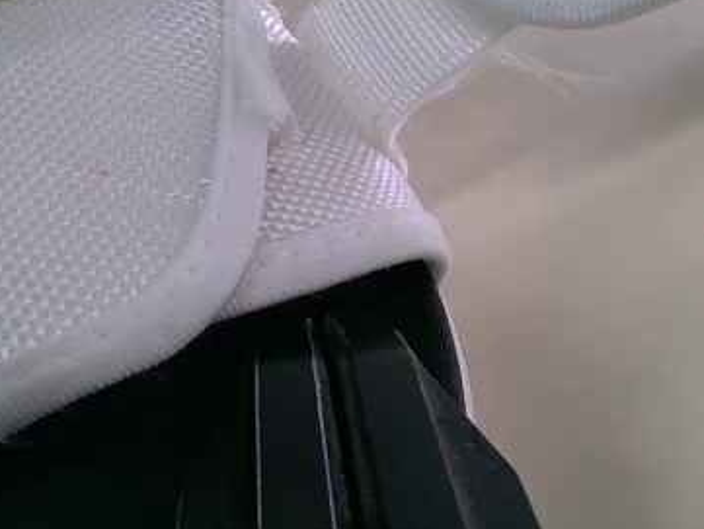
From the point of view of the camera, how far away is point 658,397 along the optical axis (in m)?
0.110

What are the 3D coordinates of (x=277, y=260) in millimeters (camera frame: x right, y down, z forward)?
(-8, 0, 80)

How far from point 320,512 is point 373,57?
0.060 meters

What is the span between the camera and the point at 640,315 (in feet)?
0.389

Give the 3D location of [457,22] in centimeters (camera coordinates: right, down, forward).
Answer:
(1.2, -2.9, 9.4)

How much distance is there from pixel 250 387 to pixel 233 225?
0.053 feet

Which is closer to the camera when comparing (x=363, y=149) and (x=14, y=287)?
(x=14, y=287)

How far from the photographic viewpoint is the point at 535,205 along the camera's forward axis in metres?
0.135

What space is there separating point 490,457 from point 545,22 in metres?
0.048

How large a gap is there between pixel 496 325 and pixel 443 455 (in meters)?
0.057

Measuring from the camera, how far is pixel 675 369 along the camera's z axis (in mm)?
113

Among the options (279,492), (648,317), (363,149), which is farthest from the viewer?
(648,317)

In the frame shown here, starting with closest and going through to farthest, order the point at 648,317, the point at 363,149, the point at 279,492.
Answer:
the point at 279,492
the point at 363,149
the point at 648,317

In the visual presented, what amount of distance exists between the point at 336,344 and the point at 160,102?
33 mm

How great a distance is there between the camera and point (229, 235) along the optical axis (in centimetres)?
7.5

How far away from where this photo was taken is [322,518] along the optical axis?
0.190ft

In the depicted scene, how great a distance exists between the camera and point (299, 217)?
83 mm

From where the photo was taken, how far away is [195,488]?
6.5 centimetres

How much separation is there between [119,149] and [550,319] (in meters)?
0.070

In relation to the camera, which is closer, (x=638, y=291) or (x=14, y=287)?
(x=14, y=287)

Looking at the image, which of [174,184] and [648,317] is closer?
[174,184]

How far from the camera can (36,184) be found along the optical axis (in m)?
0.077

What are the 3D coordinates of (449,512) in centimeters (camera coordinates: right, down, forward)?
(0.7, 1.9, 5.9)
